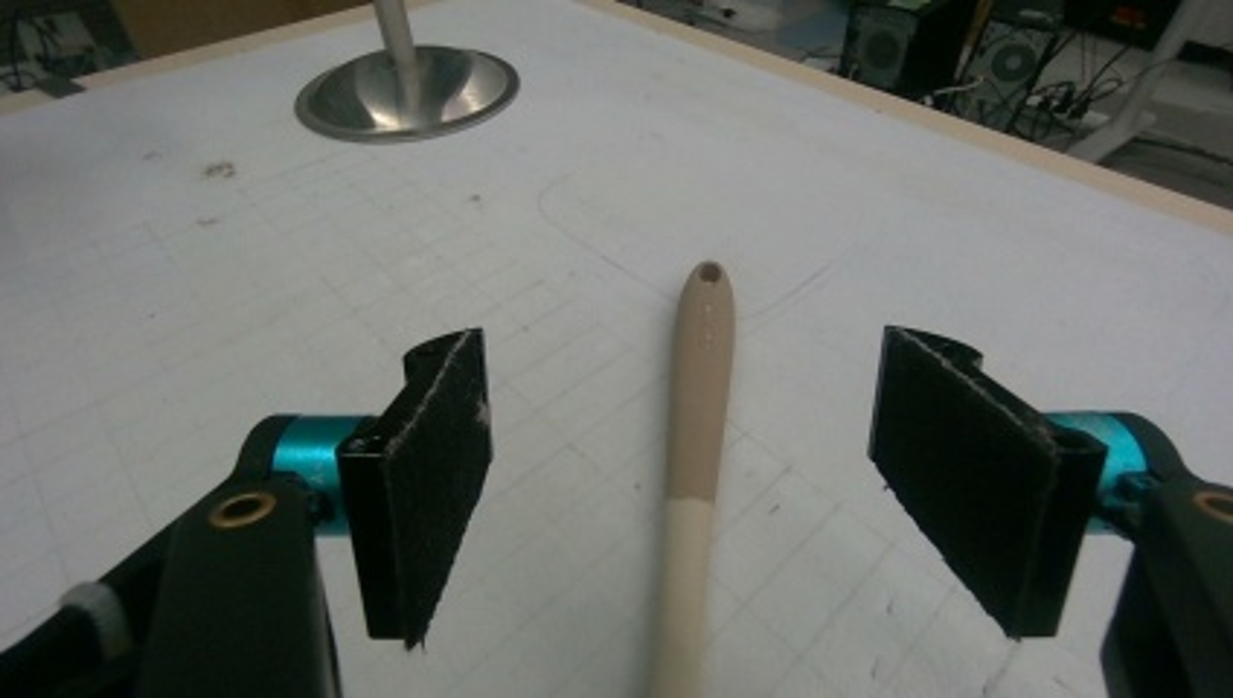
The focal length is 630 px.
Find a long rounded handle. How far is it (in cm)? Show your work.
Location: (696, 437)
Edges: (667, 478), (716, 482)
Apparent size = sqrt((716 - 667)^2 + (482 - 478)^2) = 49 px
True size: about 1.6 cm
Distance from the camera = focal length * true size / apparent size = 630 * 1.6 / 49 = 20.6 cm
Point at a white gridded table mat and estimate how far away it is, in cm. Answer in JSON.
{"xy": [219, 321], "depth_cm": 26.8}
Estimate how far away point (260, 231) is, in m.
0.315
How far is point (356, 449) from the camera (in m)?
0.068
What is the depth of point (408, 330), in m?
0.262
